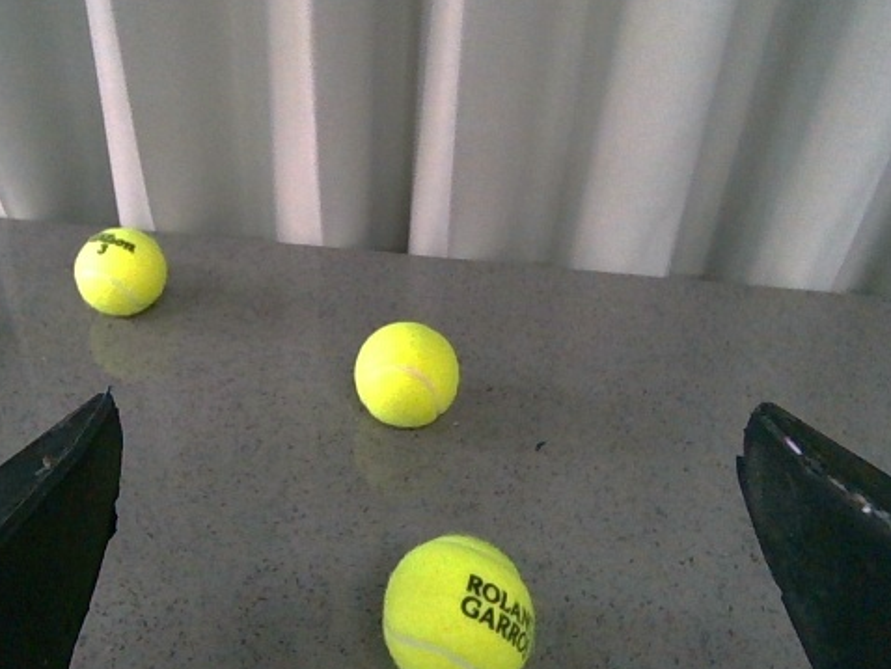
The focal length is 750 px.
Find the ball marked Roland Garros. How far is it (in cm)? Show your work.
Location: (457, 612)
Edges: (383, 612), (534, 612)
Apparent span = 534 − 383 = 151 px
True span ≈ 6.4 cm
Distance = focal length × true span ÷ apparent span = 750 × 6.4 ÷ 151 = 31.8 cm
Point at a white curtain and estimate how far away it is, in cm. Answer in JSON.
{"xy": [507, 21], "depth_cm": 56.9}
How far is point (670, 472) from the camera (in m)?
0.456
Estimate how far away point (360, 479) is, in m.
0.446
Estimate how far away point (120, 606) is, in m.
0.372
